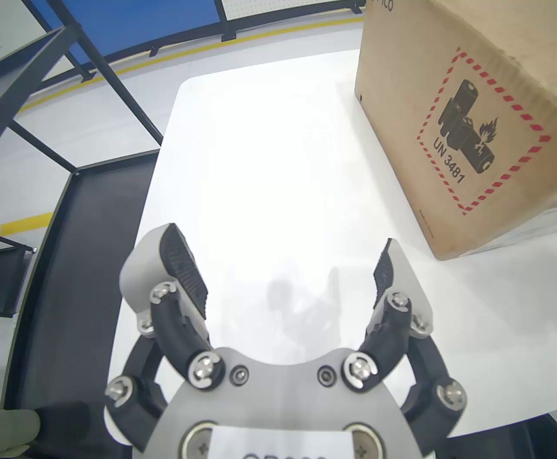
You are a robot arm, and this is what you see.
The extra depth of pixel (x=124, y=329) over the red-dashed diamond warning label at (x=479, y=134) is 0.100 m.
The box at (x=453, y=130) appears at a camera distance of 0.158 m.
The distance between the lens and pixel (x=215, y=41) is 1.762 m.
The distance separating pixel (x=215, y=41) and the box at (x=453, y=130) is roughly 2.387 m.
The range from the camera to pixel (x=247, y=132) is 0.341 m.
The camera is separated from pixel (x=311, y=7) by 1.664 m.
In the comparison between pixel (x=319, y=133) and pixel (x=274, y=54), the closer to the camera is pixel (x=319, y=133).
